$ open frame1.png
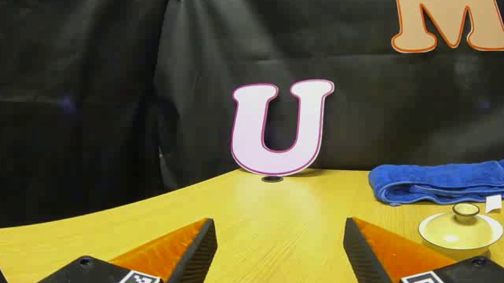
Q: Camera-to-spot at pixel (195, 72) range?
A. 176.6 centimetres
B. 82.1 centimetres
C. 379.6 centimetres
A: B
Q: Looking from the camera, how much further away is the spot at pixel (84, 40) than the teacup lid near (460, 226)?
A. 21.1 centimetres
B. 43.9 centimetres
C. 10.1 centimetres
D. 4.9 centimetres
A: B
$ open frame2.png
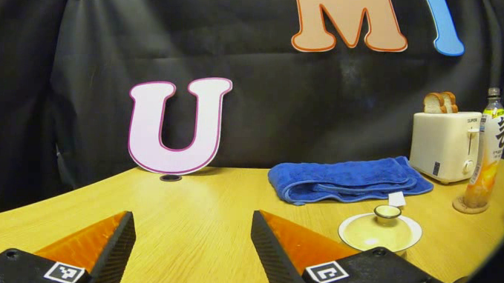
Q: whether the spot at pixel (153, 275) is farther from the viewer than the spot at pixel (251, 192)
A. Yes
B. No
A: B
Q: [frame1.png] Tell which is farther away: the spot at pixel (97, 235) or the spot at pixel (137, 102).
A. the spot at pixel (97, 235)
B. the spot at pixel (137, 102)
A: B
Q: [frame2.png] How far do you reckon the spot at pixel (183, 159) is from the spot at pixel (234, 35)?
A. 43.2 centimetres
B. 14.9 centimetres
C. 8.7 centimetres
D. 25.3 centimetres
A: A
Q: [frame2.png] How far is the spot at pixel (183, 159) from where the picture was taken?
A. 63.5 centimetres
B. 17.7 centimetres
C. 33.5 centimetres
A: A
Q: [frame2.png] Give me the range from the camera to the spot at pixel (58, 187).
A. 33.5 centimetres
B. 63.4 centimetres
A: B
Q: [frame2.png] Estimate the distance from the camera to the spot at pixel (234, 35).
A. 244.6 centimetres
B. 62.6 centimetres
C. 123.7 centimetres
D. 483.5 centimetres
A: B
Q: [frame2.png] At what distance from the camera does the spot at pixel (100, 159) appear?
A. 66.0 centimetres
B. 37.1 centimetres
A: A
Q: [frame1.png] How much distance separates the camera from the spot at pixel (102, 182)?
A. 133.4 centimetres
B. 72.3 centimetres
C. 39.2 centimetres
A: B
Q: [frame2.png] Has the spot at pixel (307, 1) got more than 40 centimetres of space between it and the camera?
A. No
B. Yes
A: B
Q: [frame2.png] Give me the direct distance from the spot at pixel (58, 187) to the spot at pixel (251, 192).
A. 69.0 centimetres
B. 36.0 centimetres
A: A
